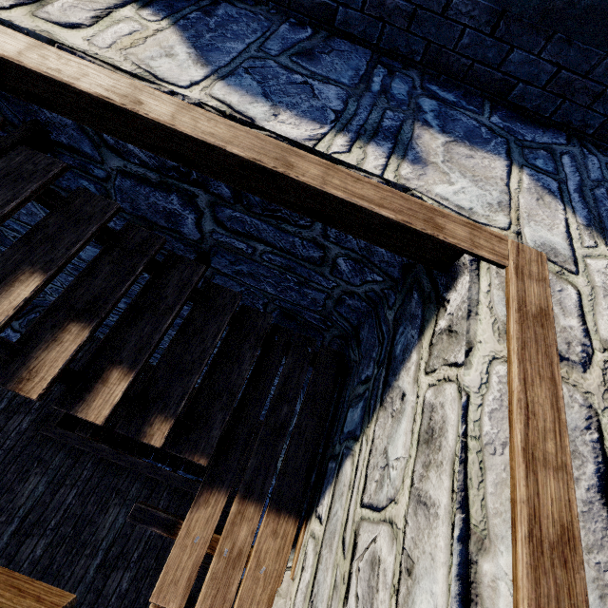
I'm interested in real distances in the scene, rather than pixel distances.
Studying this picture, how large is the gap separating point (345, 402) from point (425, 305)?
1.29 meters

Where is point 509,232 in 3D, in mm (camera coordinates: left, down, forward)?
(-1162, -405, 1718)

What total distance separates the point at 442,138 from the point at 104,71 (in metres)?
2.03

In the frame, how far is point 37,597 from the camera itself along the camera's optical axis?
29.8 inches

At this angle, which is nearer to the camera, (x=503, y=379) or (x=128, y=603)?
(x=503, y=379)

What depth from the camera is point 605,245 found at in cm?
185

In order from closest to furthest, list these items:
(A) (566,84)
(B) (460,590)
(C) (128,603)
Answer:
(B) (460,590) → (A) (566,84) → (C) (128,603)

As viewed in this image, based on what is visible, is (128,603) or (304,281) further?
(128,603)

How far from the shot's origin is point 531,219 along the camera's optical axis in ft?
5.96

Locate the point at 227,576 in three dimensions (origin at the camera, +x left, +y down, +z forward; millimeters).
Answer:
(543, 1932, 2158)

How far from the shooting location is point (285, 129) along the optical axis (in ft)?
5.70

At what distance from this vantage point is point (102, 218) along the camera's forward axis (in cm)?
220

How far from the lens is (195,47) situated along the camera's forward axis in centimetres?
194

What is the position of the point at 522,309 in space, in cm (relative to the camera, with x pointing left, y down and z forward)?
(-102, 2, 141)

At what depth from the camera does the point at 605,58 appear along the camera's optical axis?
2082mm

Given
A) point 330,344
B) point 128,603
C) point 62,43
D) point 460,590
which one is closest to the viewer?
point 460,590

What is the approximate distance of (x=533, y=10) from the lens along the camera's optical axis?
2010 millimetres

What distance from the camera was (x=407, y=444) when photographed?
1428 millimetres

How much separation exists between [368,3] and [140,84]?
5.97 ft

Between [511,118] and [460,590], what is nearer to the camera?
[460,590]

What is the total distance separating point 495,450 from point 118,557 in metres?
6.70

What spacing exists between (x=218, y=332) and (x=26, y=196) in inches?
60.4

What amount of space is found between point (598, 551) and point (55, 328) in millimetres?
2830
